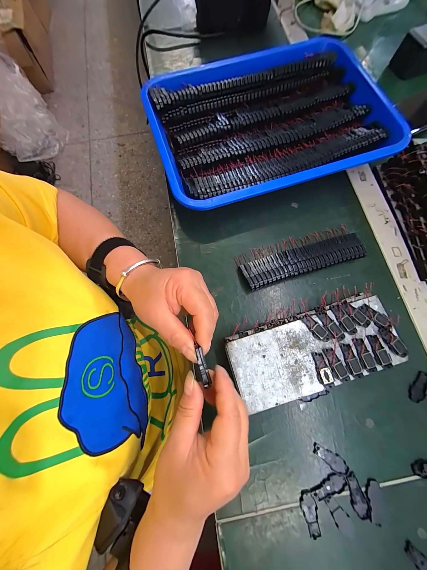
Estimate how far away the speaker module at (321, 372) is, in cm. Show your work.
Edge pixels: (313, 352), (330, 386)
Actual size ~ 4.3 cm
Size in pixels = sqrt((330 - 313)**2 + (386 - 352)**2) = 38 px
Focal length ~ 210 px
Distance from the camera = focal length * actual size / size in pixels = 210 * 4.3 / 38 = 23.8 cm
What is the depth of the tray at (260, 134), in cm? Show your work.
Edge pixels: (158, 152), (379, 89)
Actual size ~ 37.2 cm
Size in pixels = sqrt((379 - 158)**2 + (152 - 89)**2) = 230 px
Distance from the camera = focal length * actual size / size in pixels = 210 * 37.2 / 230 = 34.0 cm
